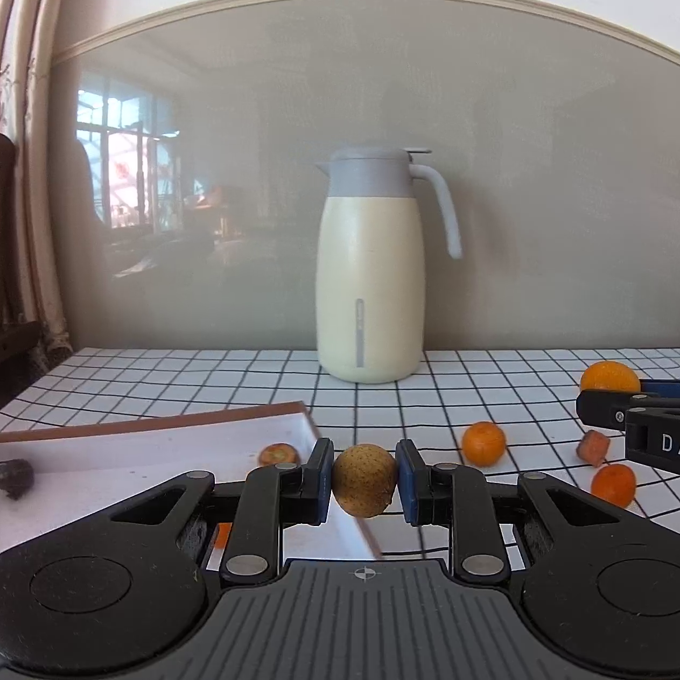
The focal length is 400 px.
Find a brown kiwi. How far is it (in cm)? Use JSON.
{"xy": [364, 481], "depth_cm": 12.4}
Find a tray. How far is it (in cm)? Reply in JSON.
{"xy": [151, 427], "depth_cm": 30.2}
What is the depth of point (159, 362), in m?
0.528
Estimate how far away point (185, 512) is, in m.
0.075
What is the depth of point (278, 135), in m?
0.503
